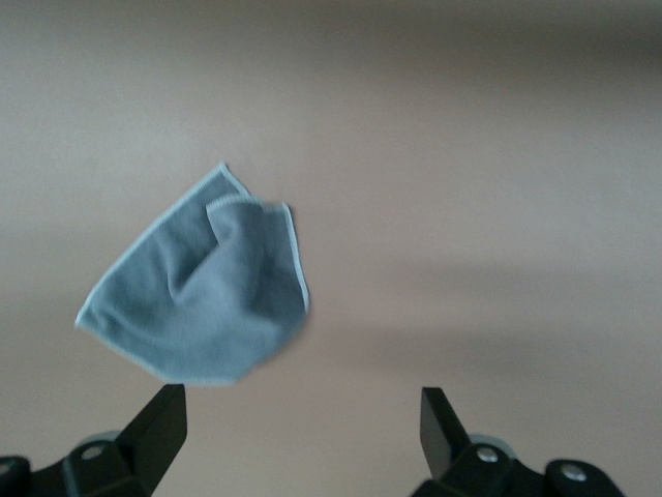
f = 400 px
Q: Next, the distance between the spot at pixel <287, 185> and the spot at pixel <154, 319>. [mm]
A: Roughly 195 millimetres.
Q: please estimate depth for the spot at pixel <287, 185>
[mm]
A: Looks like 403 millimetres.
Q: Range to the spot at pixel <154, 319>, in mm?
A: The camera is 413 millimetres from the spot at pixel <154, 319>.
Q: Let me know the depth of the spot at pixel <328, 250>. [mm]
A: Depth: 410 millimetres.
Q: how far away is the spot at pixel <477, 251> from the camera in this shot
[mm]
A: It's about 406 millimetres away.
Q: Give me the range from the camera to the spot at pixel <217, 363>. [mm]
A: 413 millimetres from the camera.
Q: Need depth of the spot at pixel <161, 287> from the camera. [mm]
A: The camera is 414 millimetres from the spot at pixel <161, 287>.
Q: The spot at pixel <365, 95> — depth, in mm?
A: Estimated at 392 millimetres.
